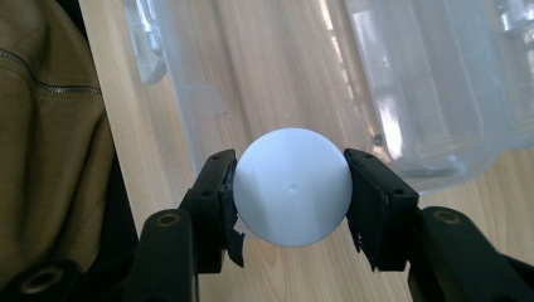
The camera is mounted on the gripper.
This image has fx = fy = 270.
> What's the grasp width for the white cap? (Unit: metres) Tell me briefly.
I'd say 0.039 metres.
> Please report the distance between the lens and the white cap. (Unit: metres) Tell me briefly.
Somewhere near 0.088 metres.
